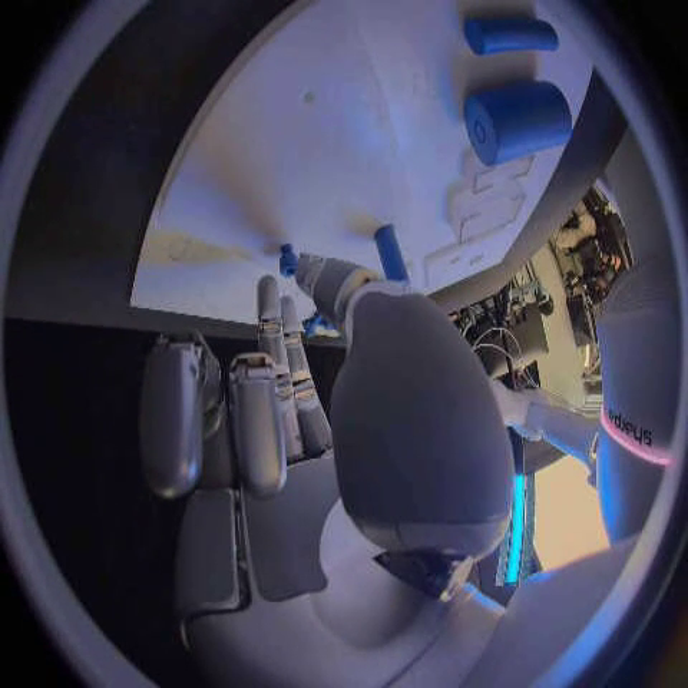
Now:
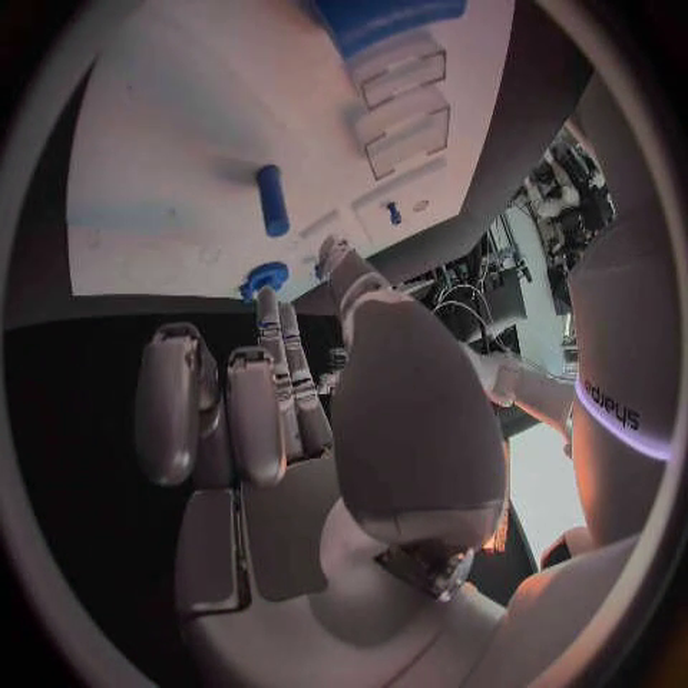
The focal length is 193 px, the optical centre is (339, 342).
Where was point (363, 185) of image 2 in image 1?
[440, 244]
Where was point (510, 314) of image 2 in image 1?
[533, 349]
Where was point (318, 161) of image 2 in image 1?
[418, 223]
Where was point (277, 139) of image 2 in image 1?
[397, 201]
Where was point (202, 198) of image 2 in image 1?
[313, 236]
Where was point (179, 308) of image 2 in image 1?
[235, 332]
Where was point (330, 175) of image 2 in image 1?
[421, 235]
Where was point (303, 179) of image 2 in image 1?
[400, 236]
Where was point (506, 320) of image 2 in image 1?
[530, 354]
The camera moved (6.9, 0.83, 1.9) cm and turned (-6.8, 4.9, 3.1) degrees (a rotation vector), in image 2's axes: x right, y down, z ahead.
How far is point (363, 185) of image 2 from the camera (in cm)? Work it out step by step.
Match in image 1: (440, 244)
Lens distortion: too large to triangulate
Estimated depth ~ 16.8 cm
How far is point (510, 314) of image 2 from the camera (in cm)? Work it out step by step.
Match in image 1: (533, 349)
Lens distortion: too large to triangulate
Estimated depth ~ 111.5 cm
